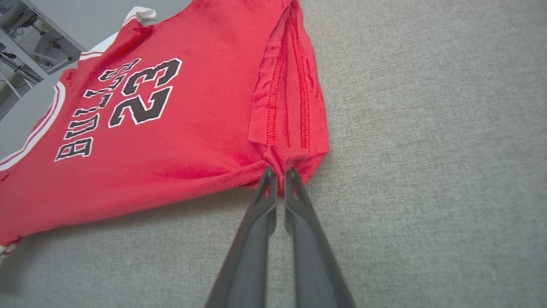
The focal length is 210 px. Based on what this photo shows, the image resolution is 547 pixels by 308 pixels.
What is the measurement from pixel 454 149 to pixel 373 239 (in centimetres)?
6.9

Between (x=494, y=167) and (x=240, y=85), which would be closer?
(x=494, y=167)

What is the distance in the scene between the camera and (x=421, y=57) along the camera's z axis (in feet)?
0.485

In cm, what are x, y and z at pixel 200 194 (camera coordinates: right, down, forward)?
(-5.0, 2.9, 14.3)

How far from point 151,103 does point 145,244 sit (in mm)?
132

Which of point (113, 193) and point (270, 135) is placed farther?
point (113, 193)

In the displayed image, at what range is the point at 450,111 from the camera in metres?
0.126

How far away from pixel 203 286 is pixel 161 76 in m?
0.206

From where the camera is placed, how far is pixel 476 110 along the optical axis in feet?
0.398

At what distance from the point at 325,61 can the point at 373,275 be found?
15.3 centimetres

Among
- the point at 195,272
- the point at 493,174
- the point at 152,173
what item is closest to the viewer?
the point at 493,174

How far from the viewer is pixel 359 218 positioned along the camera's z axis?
0.118m

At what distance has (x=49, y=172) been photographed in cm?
21.2

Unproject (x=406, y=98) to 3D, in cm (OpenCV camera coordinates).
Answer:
(8.8, -3.6, 13.7)

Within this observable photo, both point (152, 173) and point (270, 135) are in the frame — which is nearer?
point (270, 135)

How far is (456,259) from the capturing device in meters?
0.098

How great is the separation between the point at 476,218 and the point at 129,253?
0.223 meters

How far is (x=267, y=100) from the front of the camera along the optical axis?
0.495ft

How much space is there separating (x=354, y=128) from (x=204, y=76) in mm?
146

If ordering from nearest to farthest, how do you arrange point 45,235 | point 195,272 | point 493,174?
1. point 493,174
2. point 195,272
3. point 45,235

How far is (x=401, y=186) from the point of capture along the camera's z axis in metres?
0.118

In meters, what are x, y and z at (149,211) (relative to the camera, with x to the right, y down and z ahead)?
(-0.097, 0.046, 0.163)

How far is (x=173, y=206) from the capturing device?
158 millimetres
